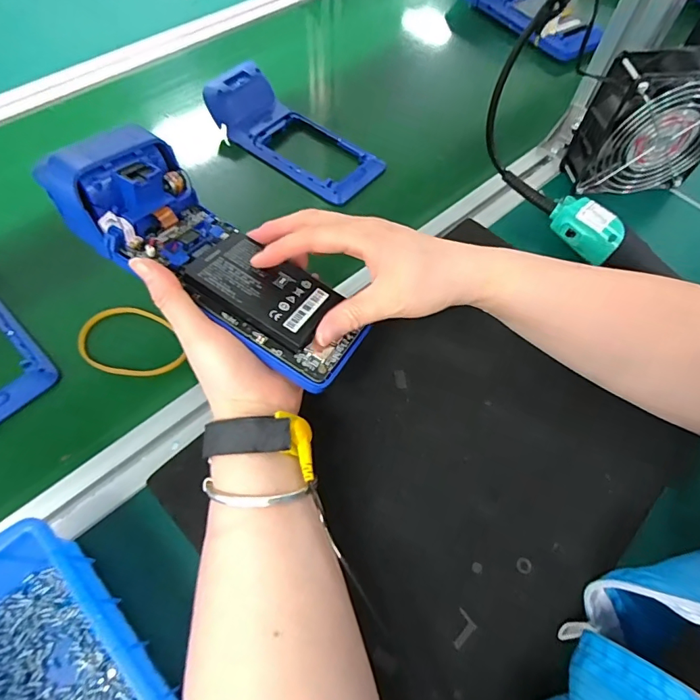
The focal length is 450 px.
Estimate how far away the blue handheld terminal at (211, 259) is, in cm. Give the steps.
Opposite edges: (69, 144), (336, 376)
True size ≈ 23.5 cm
Size in the image = √((336 - 69)² + (376 - 144)²) = 354 px
Distance from the camera = focal length × true size / size in the image = 450 × 23.5 / 354 = 29.9 cm
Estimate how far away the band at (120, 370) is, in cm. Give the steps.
Opposite edges: (80, 355), (185, 355)
True size ≈ 8.5 cm
Size in the image = 185 - 80 = 105 px
Distance from the camera = focal length × true size / size in the image = 450 × 8.5 / 105 = 36.4 cm
